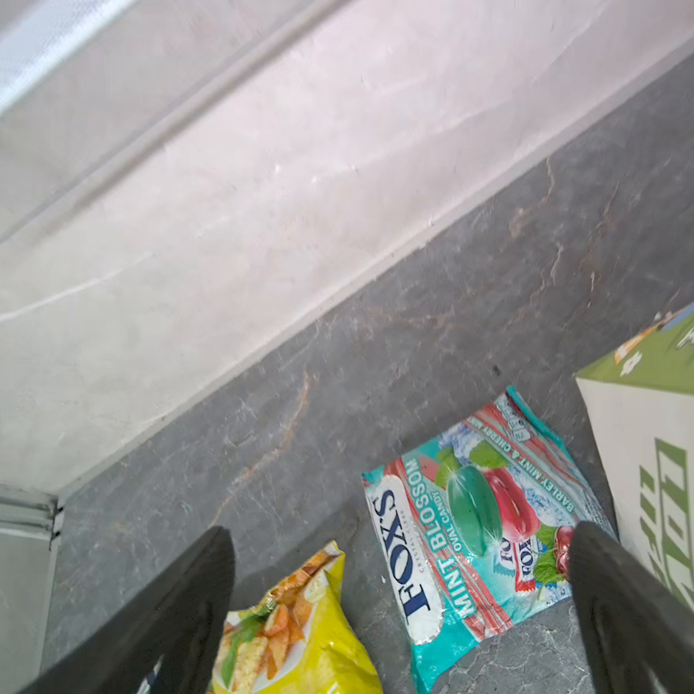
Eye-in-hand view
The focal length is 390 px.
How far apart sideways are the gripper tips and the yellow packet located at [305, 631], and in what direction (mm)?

60 left

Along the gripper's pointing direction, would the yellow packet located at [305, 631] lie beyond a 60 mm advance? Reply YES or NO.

YES

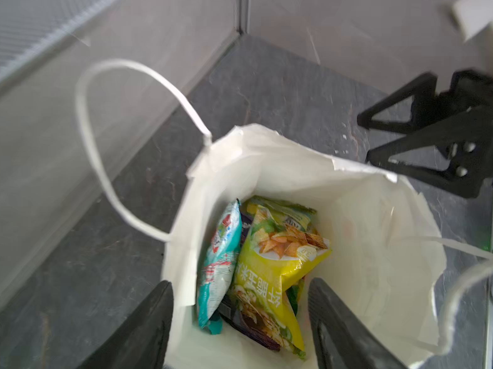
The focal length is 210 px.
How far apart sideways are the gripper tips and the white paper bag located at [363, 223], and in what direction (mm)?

137 right

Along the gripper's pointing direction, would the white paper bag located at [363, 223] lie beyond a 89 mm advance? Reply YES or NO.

YES

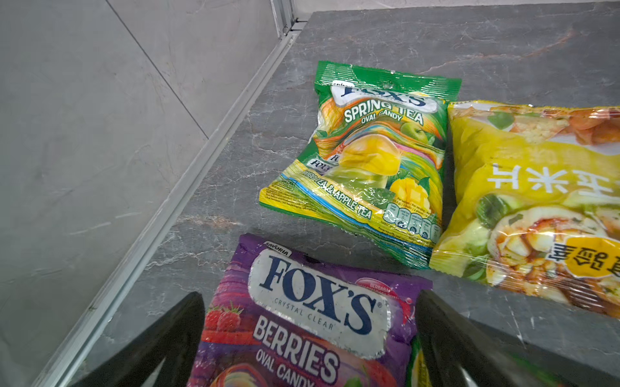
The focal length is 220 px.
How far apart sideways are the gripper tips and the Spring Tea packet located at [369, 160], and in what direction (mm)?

44 right

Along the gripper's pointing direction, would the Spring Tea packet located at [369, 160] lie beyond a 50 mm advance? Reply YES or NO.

YES

